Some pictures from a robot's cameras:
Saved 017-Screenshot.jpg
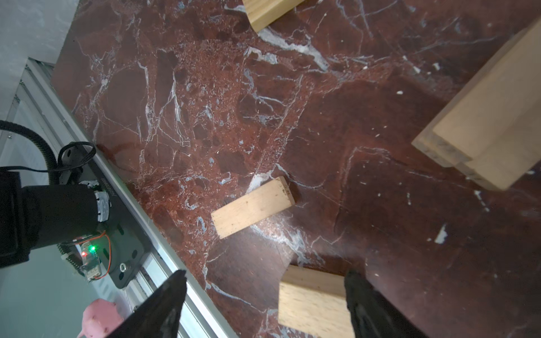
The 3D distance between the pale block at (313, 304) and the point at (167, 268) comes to 170 mm.
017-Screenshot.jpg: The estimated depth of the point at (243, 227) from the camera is 167 mm.
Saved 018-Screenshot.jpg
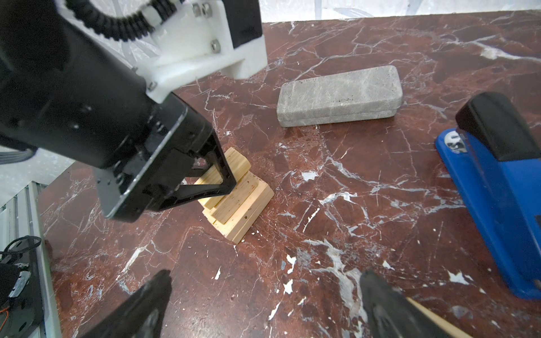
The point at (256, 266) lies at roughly 213 mm from the camera.
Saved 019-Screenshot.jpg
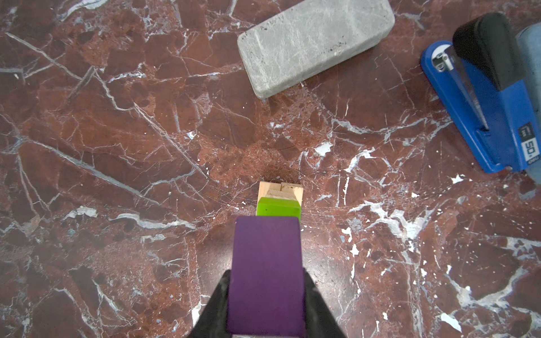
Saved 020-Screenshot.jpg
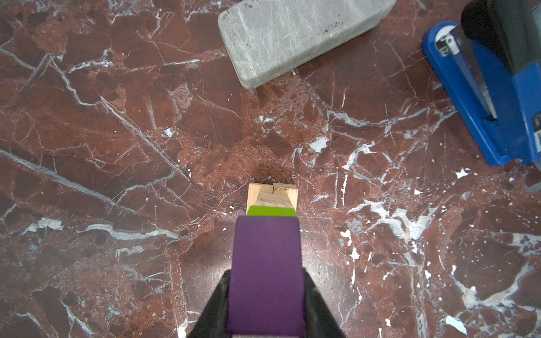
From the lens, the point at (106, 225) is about 231 mm away.
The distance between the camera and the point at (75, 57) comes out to 227 mm.
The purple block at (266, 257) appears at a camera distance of 81 mm.
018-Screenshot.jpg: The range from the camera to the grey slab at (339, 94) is 261 mm.
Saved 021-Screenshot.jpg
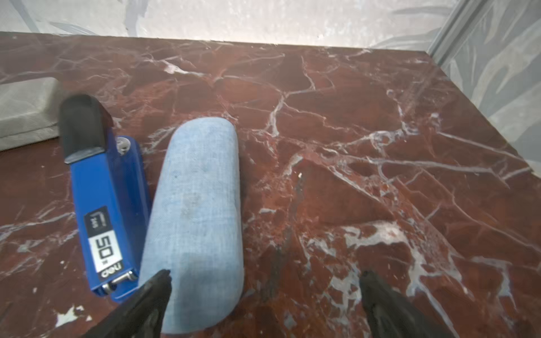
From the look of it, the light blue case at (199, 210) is 127 mm from the camera.
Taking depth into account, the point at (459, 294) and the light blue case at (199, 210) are 193 mm apart.
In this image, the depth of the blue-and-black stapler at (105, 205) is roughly 122 mm.
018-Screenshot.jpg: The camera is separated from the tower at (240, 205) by 224 mm.
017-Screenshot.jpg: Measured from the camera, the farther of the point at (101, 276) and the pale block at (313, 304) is the point at (101, 276).
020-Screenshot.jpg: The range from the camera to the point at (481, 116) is 197 mm.
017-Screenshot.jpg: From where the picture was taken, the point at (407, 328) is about 60 mm away.
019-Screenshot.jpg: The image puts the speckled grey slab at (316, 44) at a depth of 205 mm.
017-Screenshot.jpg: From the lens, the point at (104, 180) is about 251 mm away.
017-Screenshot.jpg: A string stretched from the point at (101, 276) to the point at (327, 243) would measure 273 mm.
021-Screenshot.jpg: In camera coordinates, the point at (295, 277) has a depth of 139 mm.
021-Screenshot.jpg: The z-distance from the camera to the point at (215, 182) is 140 mm.
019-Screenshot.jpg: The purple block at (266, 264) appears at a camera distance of 79 mm.
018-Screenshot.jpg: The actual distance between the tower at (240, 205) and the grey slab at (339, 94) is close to 192 mm.
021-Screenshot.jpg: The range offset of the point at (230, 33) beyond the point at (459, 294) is 240 mm.
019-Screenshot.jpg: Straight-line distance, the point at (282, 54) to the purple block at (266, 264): 203 mm.
